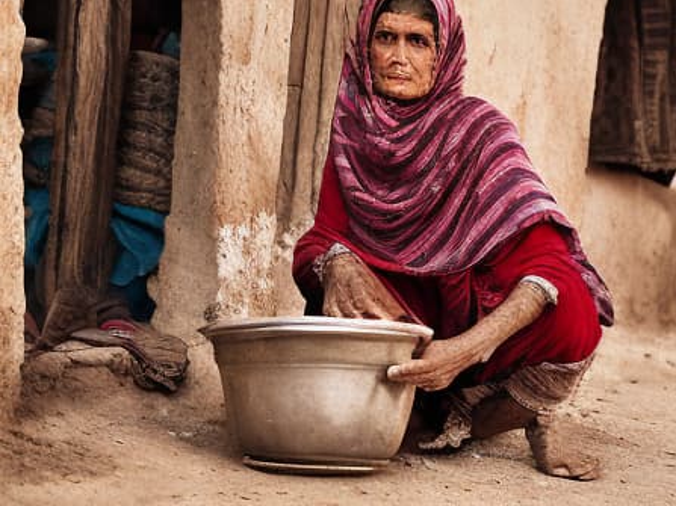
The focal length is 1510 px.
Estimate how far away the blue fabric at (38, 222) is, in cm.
402.3
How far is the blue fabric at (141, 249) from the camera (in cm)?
420.7
